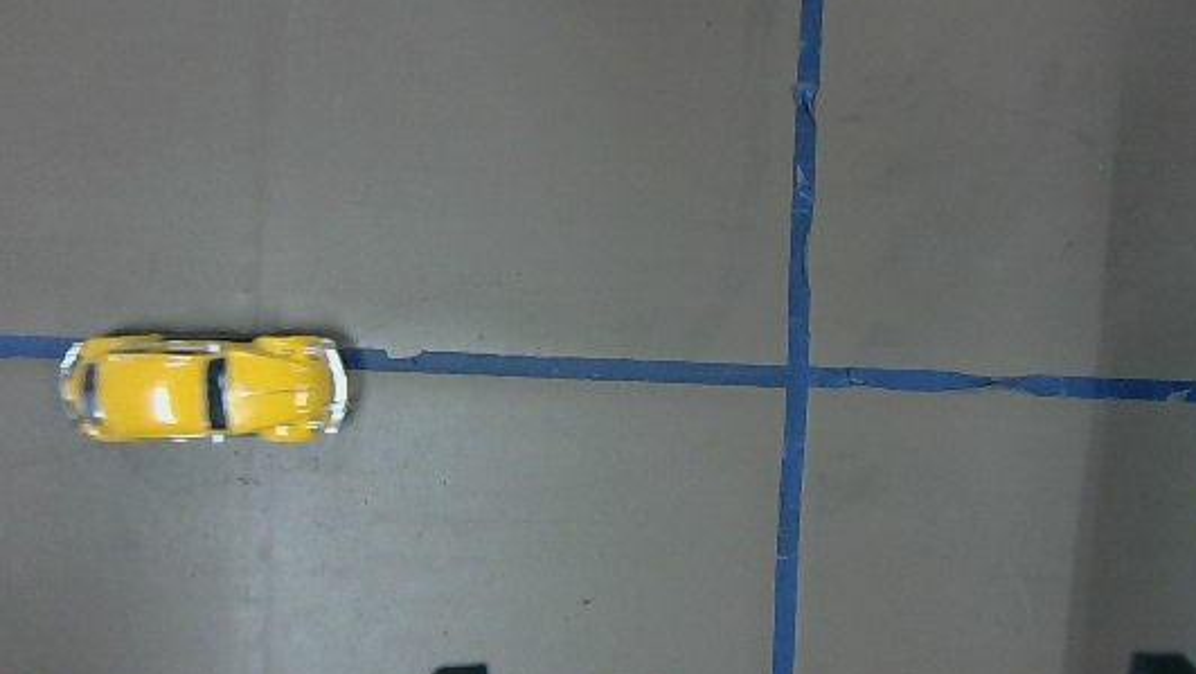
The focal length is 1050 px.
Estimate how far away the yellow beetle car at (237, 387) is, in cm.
47.4
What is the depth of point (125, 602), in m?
0.490
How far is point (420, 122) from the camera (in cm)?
48.0
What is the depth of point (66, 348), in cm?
48.4
